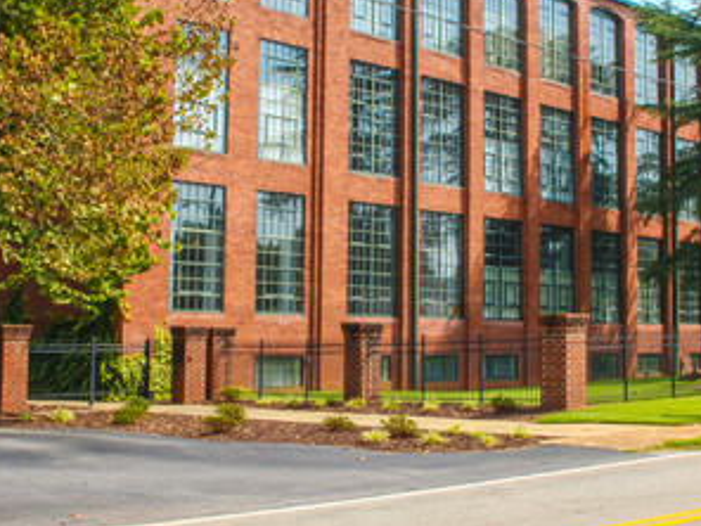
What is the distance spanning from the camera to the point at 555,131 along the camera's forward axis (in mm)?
40754

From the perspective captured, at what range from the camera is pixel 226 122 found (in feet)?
102

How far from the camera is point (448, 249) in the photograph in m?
36.6

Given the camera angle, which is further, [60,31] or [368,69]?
[368,69]

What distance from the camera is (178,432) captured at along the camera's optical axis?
19296 mm

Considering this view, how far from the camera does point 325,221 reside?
32.8 m

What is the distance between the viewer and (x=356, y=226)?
112 feet

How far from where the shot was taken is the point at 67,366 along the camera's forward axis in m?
27.8

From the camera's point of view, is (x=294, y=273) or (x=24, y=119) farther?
(x=294, y=273)

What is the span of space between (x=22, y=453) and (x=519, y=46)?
2787 cm

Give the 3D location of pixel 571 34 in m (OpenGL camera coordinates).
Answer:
(8.42, 8.69, -41.23)

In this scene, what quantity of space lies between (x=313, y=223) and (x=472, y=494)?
2118cm

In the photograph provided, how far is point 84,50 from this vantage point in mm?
19703

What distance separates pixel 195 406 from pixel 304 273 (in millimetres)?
8201

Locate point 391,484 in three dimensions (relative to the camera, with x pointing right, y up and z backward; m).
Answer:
(0.50, -2.66, -13.21)

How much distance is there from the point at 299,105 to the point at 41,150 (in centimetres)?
1458

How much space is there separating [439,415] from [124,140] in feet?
28.7

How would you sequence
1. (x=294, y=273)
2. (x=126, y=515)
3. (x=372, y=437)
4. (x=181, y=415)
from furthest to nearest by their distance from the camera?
(x=294, y=273)
(x=181, y=415)
(x=372, y=437)
(x=126, y=515)

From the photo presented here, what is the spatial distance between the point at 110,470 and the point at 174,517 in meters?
3.79

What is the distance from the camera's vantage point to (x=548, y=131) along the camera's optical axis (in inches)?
1593

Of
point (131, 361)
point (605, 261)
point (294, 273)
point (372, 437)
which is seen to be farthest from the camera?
point (605, 261)

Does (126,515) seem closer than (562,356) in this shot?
Yes

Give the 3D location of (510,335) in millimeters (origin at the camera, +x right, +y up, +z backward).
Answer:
(5572, -2512, -37973)
